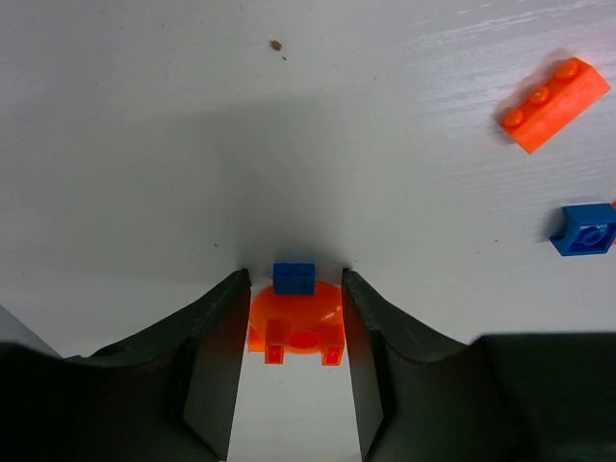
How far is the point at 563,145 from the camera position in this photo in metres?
0.114

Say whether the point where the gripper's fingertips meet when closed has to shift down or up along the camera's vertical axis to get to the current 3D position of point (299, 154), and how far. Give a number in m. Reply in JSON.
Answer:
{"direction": "up", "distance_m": 0.042}

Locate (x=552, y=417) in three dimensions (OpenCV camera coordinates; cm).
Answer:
(1.9, 1.5, 3.0)

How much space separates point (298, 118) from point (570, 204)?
3.84 inches

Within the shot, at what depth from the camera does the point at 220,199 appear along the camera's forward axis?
125 millimetres

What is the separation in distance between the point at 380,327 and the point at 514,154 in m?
0.071

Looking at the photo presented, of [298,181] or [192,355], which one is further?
[298,181]

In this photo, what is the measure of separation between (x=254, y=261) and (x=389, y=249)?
51 millimetres

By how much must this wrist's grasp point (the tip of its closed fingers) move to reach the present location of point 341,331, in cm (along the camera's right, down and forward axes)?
(1.9, 2.2, 0.3)

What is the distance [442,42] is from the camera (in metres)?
0.094

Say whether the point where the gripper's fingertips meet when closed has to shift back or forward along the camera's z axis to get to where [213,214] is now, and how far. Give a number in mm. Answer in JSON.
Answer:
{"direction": "back", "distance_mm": 20}

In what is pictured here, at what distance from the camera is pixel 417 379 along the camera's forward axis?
4.8 cm

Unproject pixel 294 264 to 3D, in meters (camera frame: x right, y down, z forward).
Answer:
(-0.007, 0.013, 0.145)

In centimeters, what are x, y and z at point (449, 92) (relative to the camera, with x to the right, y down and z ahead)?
(3.8, -3.8, 10.3)

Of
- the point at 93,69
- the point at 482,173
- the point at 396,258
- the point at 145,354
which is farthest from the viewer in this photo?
the point at 396,258

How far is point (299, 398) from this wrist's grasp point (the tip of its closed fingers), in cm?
10.4

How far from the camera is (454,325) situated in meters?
0.173

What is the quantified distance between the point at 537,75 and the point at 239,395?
205 millimetres

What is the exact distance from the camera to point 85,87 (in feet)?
0.330

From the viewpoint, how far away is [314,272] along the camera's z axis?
0.471 ft

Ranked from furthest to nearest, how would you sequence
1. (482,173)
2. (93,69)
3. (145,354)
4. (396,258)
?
(396,258)
(482,173)
(93,69)
(145,354)

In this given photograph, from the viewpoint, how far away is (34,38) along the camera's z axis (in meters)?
0.093

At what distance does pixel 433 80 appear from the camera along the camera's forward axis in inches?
3.96

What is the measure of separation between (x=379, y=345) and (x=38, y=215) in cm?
12.3

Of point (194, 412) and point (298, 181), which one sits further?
point (298, 181)

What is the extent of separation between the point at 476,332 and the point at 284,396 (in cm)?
11.2
